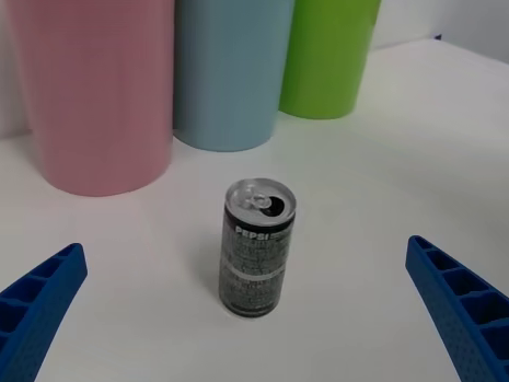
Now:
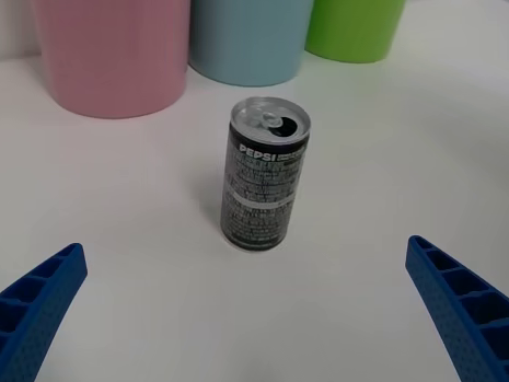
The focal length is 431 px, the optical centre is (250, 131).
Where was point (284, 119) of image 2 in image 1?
[272, 199]
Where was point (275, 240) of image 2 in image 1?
[271, 305]
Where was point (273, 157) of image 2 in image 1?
[266, 236]
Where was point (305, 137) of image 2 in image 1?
[293, 215]
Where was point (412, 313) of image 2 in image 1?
[399, 364]
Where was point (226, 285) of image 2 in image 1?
[230, 354]
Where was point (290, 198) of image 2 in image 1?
[282, 268]
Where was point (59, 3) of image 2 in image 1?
[55, 97]
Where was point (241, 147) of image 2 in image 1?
[237, 228]
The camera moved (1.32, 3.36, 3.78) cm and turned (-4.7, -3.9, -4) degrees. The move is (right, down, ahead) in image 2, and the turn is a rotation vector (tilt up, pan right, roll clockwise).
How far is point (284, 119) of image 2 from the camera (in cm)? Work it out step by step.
Same point in image 1: (272, 199)
Lens distortion: small
With the camera's turn undone = (272, 199) rotated by (4.7, 3.9, 4) degrees = (298, 166)
Shift in y = 166 − 119 = 47 px
Pixels from centre = 166 − 131 = 35 px
Depth = (focal length × move down − pixels from centre × move ahead) ÷ shift = (431 × 3.36 − 35 × 3.78) ÷ 47 = (1448.16 − 132.3) ÷ 47 = 1315.86 ÷ 47 = 28.0 cm
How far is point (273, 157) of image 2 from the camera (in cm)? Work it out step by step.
Same point in image 1: (266, 236)
Lens distortion: small
With the camera's turn undone = (266, 236) rotated by (4.7, 3.9, 4) degrees = (289, 201)
Shift in y = 201 − 157 = 44 px
Pixels from centre = 201 − 131 = 70 px
Depth = (focal length × move down − pixels from centre × move ahead) ÷ shift = (431 × 3.36 − 70 × 3.78) ÷ 44 = (1448.16 − 264.6) ÷ 44 = 1183.56 ÷ 44 = 26.9 cm
